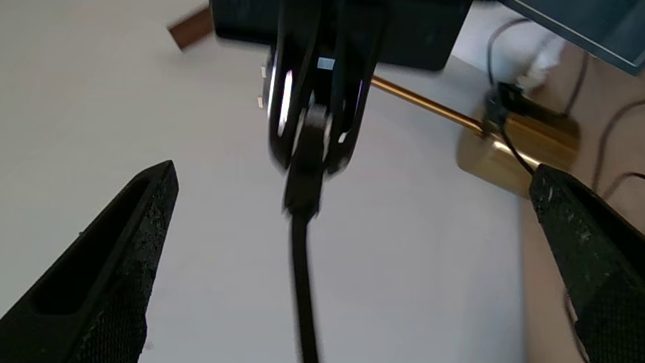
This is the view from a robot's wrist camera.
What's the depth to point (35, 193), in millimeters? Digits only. 427
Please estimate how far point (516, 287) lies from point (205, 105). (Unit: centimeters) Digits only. 43.6
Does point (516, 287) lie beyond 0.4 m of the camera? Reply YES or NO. YES
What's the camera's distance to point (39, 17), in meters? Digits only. 0.547
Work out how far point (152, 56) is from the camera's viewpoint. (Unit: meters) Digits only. 0.572
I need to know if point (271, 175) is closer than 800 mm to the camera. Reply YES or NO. YES
